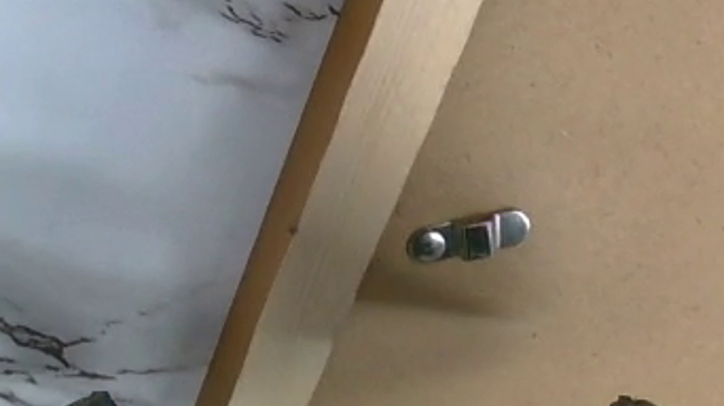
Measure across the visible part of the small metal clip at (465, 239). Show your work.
True size ≈ 2.5 cm
Opposite edges: (407, 251), (529, 227)
Size in the image = √((529 - 407)² + (251 - 227)²) = 124 px
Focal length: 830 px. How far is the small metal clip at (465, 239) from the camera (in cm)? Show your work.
Distance from the camera = focal length · true size / size in the image = 830 · 2.5 / 124 = 16.7 cm
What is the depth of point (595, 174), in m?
0.162
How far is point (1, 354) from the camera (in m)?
0.156
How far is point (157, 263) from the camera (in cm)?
15.4
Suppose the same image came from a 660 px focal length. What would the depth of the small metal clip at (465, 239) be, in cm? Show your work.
Distance from the camera = focal length · true size / size in the image = 660 · 2.5 / 124 = 13.3 cm
